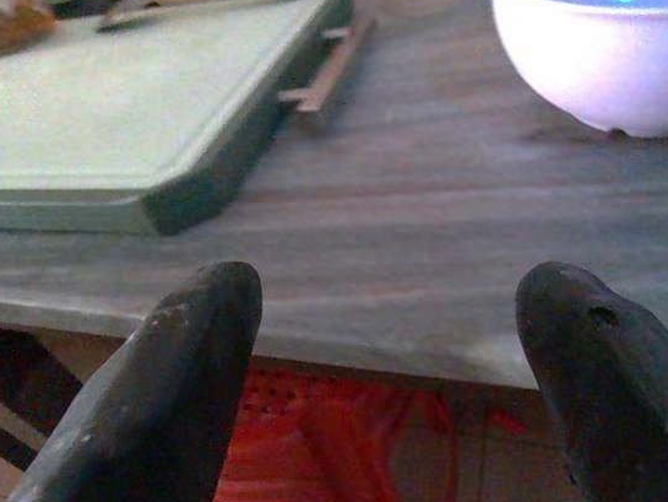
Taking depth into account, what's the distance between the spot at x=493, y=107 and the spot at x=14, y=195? A straight line from the spot at x=493, y=107 to the spot at x=14, y=195 would be 23.8 cm long.
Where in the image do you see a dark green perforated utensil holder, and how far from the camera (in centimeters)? I don't see the dark green perforated utensil holder anywhere in the frame.
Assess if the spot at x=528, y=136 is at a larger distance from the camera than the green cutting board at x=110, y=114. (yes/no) no
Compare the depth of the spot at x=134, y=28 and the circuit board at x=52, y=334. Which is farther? I don't see a circuit board.
